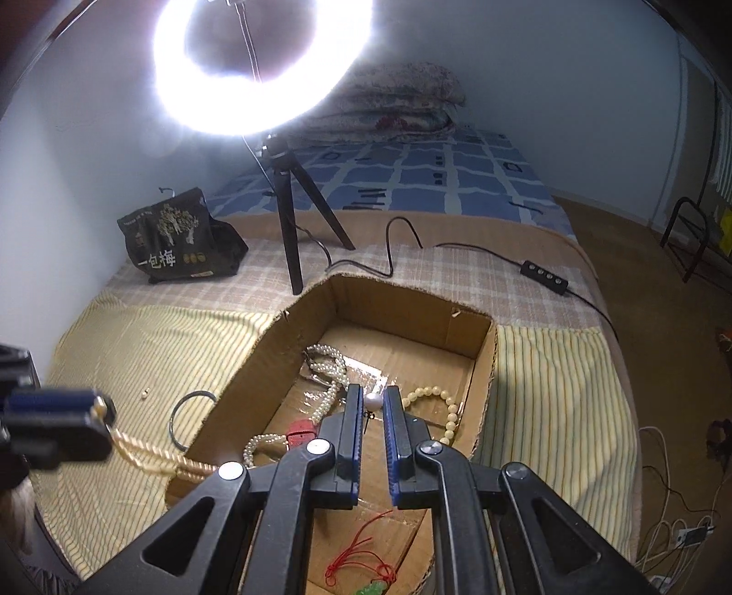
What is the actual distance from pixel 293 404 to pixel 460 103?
1042mm

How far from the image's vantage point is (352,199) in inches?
22.39

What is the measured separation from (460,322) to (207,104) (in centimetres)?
37.5

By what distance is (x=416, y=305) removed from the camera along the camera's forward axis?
0.252 meters

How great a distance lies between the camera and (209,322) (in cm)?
33.6

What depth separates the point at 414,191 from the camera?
0.578 meters

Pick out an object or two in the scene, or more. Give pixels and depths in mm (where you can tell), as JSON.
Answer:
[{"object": "pearl necklace", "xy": [327, 366]}, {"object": "box", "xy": [487, 366], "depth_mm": 196}, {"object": "pearl earring", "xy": [373, 402], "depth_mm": 124}, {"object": "striped cloth", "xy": [137, 348], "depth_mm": 318}, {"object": "bangle", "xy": [183, 417]}, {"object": "bead bracelet", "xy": [439, 401]}]

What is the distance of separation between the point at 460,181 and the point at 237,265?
53.9 cm

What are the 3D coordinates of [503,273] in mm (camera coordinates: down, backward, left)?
(-60, -347, -183)

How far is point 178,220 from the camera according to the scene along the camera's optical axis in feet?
1.116

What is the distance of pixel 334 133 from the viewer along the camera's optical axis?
906mm

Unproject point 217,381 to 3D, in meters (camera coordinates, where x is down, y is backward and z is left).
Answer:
(0.071, -0.278, 0.169)

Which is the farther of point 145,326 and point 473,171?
point 473,171

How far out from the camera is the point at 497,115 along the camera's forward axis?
1.048m

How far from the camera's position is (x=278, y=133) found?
271mm

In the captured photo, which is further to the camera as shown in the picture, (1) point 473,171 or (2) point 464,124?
(2) point 464,124

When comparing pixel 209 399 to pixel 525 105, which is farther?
pixel 525 105

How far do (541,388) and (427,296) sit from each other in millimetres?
144
